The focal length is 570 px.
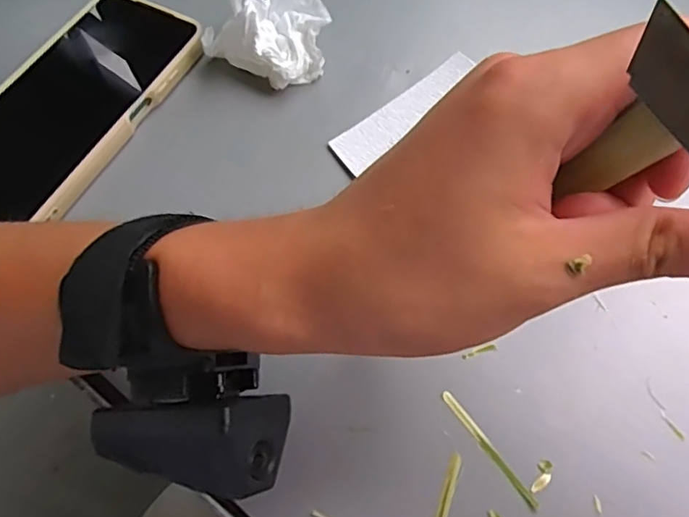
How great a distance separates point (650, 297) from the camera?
0.919 feet

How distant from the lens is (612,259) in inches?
5.60

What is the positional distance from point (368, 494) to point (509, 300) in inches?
5.55

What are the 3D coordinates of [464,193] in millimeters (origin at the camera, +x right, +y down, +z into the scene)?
(31, -17, 142)

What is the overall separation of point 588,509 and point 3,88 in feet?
1.210

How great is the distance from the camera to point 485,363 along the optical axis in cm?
27.4

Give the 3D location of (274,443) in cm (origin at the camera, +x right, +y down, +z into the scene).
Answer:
(-2.3, 6.1, 20.8)

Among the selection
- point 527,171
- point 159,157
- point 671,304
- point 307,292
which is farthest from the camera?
point 159,157

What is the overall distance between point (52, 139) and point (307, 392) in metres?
0.230

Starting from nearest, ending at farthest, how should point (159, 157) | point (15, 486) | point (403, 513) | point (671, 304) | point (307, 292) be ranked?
point (307, 292), point (403, 513), point (671, 304), point (159, 157), point (15, 486)

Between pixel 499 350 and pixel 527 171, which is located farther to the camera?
pixel 499 350

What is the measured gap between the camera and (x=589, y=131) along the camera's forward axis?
0.141m

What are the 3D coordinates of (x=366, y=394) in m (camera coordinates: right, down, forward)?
(0.011, 0.059, 0.271)

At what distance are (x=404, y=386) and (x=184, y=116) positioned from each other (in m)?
0.197

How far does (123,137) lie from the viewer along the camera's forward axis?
1.060ft

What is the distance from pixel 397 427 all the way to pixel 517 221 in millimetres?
148

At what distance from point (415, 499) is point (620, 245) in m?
0.157

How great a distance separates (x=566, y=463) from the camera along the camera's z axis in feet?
0.840

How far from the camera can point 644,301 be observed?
27.9cm

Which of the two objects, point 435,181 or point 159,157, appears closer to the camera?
point 435,181

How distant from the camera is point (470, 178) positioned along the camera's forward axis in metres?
0.141

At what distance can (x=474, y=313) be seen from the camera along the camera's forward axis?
0.496 ft

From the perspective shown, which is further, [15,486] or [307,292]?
[15,486]
